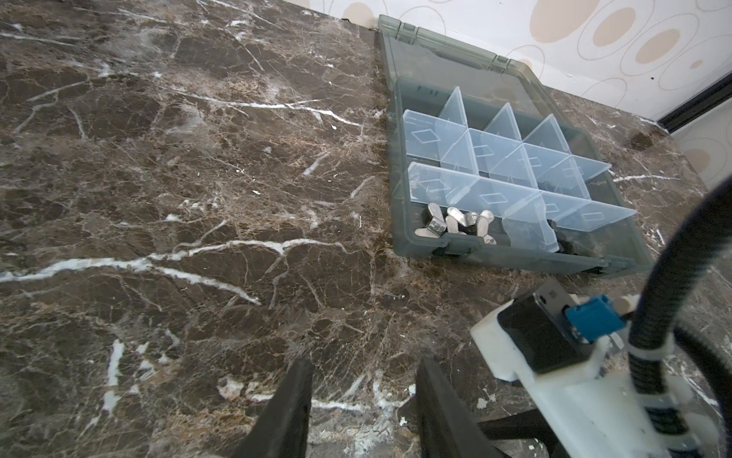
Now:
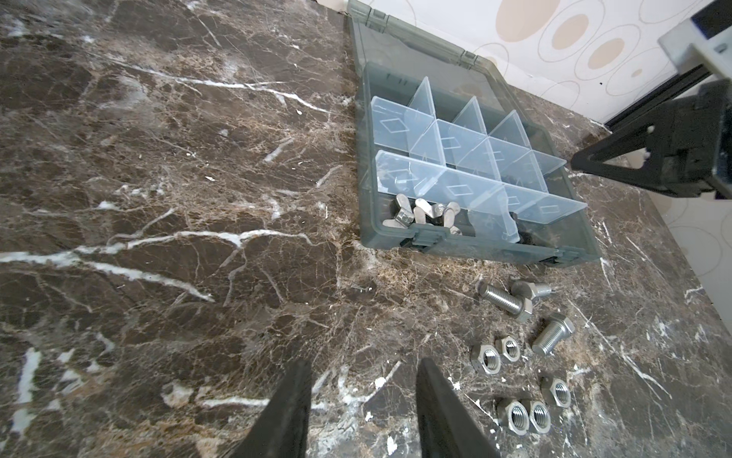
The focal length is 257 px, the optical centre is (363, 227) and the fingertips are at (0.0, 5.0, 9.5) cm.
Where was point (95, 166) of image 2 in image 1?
[163, 184]
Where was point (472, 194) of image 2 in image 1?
[507, 202]
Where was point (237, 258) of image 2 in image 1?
[280, 265]
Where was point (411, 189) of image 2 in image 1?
[443, 198]
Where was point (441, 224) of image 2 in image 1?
[474, 233]
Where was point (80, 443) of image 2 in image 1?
[154, 424]
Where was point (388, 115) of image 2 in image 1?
[419, 126]
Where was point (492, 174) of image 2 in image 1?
[528, 181]
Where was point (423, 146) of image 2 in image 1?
[455, 155]
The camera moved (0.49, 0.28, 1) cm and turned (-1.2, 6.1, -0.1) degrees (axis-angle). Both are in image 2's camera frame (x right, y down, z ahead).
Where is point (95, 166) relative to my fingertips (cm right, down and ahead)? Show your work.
In image 1: (163, 184)
Lens distortion: small
With the camera's turn undone = (163, 184) rotated by (1.2, -6.1, 0.1) degrees = (114, 174)
Disparity in x = 114 - 95 = 19 px
Pixels from centre = 114 - 363 = -249 px
Depth = (focal length × move right - pixels from centre × move ahead) / disparity = (257 × 0.49 - (-249) × 1) / 19 = (125.93 - (-249)) / 19 = 374.93 / 19 = 19.7 cm
Right of the camera ≈ -20.6 cm
Down from the camera ≈ -4.4 cm
Offset = (right, down, depth) - fingertips = (-20.6, -4.4, 19.7) - (0.0, 5.0, 9.5) = (-20.6, -9.4, 10.2) cm
Is that point where the fingertips would close? no
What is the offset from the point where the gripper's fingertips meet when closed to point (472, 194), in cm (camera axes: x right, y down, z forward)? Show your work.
In image 1: (507, 202)
Lens distortion: small
With the camera's turn undone = (507, 202) rotated by (1.2, -6.1, 0.1) degrees = (473, 198)
Disparity in y = 198 - 194 = 4 px, too small to triangulate
Depth by eye ≈ 28.7 cm
Right of the camera ≈ 12.2 cm
Down from the camera ≈ -3.5 cm
Offset = (right, down, depth) - fingertips = (12.2, -3.5, 28.7) - (0.0, 5.0, 9.5) = (12.2, -8.5, 19.2) cm
Is that point where the fingertips would close? no
